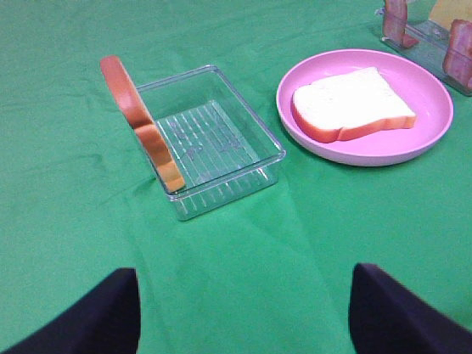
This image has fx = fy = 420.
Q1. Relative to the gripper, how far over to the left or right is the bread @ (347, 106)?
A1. Right: 13.5 centimeters

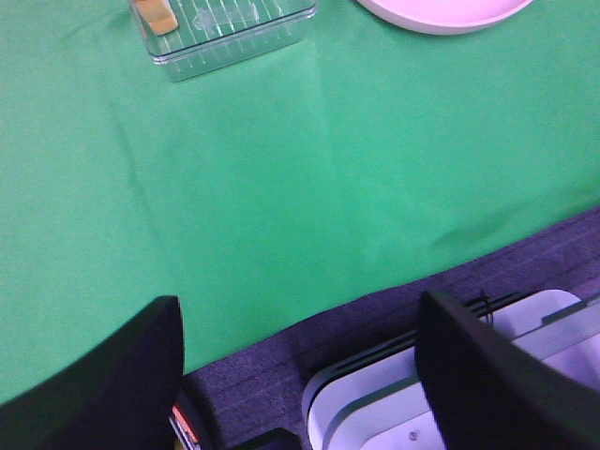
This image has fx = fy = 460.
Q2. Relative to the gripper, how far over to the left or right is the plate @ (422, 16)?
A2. Right: 11.0 centimeters

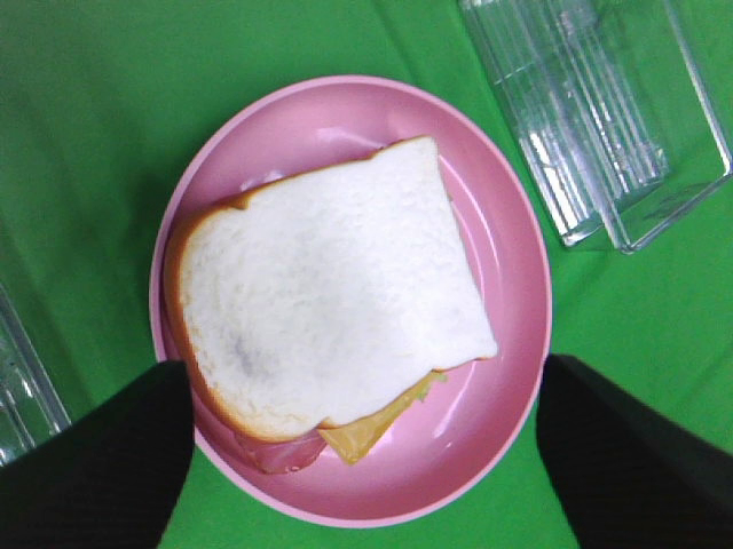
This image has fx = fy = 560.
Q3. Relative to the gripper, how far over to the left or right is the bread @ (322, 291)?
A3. Left: 1.5 centimeters

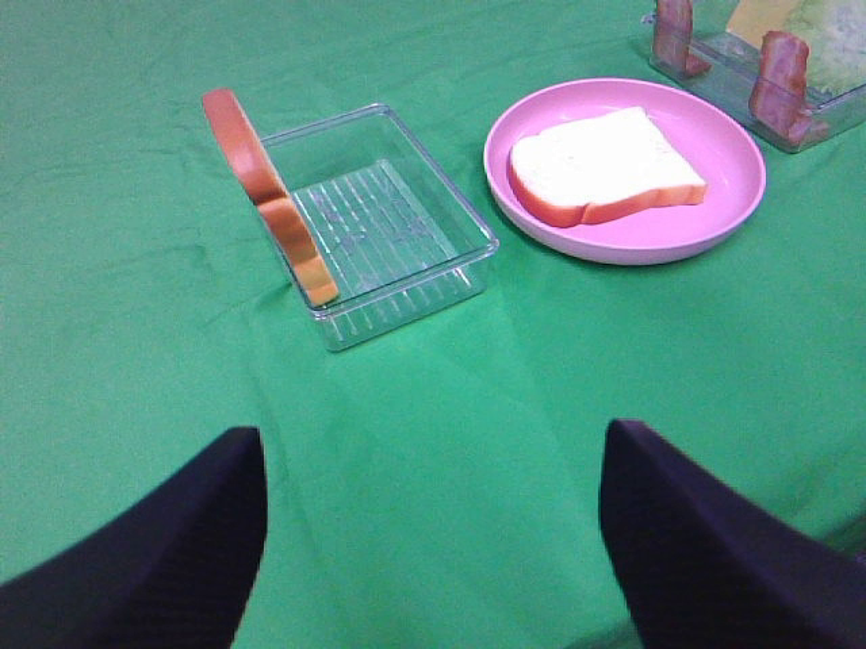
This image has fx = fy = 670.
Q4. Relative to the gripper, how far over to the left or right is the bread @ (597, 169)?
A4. Right: 13.5 centimeters

